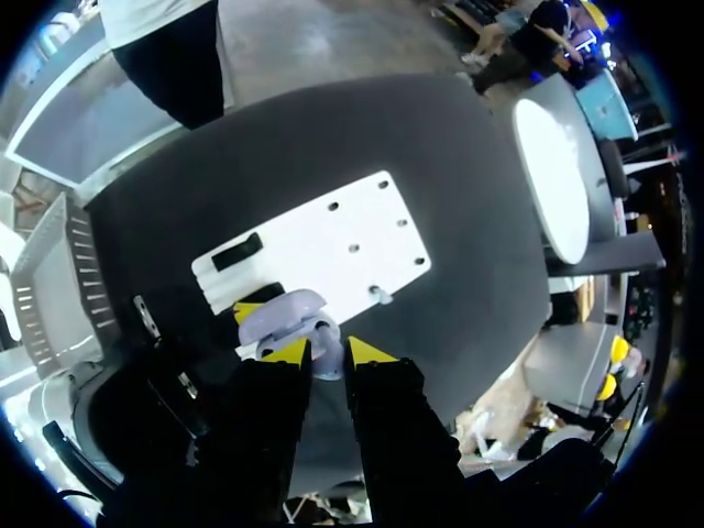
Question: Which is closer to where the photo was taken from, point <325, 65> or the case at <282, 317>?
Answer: It's the case at <282, 317>.

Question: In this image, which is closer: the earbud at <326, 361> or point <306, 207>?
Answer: The earbud at <326, 361>, it seems.

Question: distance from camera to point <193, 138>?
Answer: I'd estimate 25.7 centimeters.

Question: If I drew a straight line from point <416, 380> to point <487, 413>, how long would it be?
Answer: Around 202.1 centimeters, point to point.

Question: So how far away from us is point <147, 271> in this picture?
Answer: It's roughly 23.9 centimeters from the lens.

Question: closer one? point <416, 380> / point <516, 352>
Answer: Point <416, 380> is in front.

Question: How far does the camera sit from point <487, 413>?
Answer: Approximately 123.7 centimeters.

